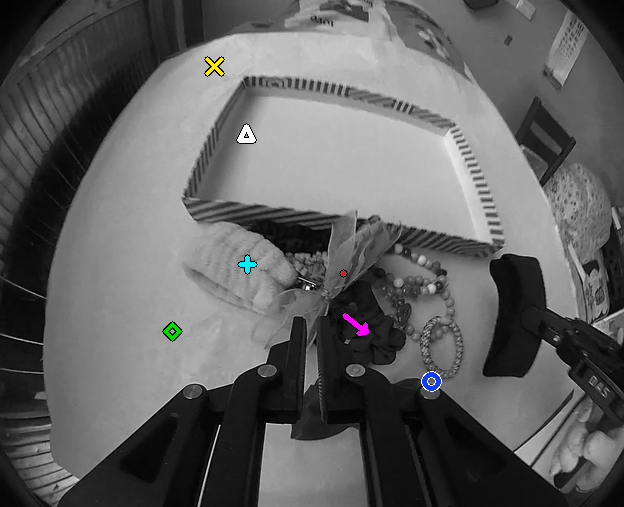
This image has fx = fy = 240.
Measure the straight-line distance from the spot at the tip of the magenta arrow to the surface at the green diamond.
Roughly 15.2cm.
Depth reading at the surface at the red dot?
It's about 14.5cm away.
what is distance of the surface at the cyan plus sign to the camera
It's 16.1cm away.
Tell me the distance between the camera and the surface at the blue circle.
It's 18.2cm away.
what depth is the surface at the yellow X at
Roughly 29.3cm.
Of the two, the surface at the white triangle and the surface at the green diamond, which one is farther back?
Farther: the surface at the white triangle
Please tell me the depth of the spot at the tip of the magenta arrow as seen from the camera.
It's about 15.8cm away.
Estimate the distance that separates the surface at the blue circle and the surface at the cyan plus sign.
About 19.2cm, straight-line.
